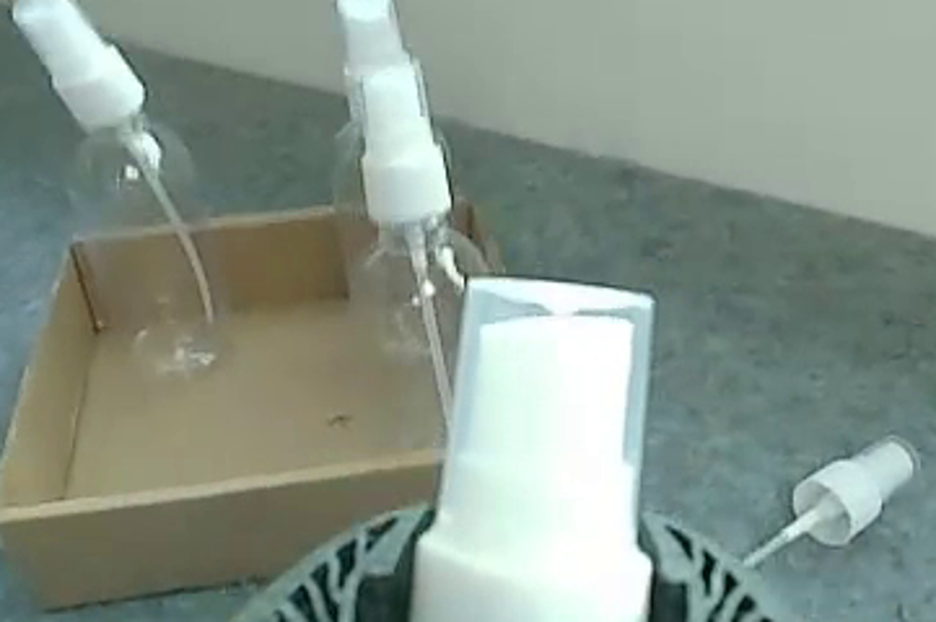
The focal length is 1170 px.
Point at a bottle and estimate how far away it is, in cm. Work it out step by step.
Pixel: (133, 187)
Edge pixels: (72, 193), (189, 161)
Size in pixels = √((189 − 72)² + (193 − 161)²) = 121 px
True size ≈ 4.0 cm
Depth = focal length × true size ÷ size in pixels = 1170 × 4.0 ÷ 121 = 38.7 cm
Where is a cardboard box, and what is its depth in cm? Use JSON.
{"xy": [110, 465], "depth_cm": 39.1}
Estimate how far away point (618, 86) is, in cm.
54.5
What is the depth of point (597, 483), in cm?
11.2
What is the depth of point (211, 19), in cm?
65.0
